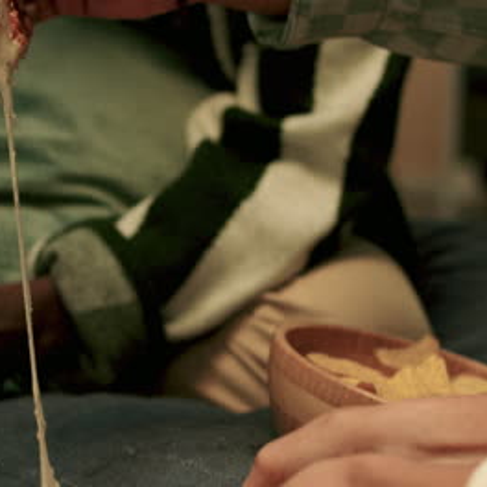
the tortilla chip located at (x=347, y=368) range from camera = 88 centimetres
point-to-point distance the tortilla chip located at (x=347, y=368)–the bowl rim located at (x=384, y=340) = 7 centimetres
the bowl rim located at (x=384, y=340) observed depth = 95 centimetres
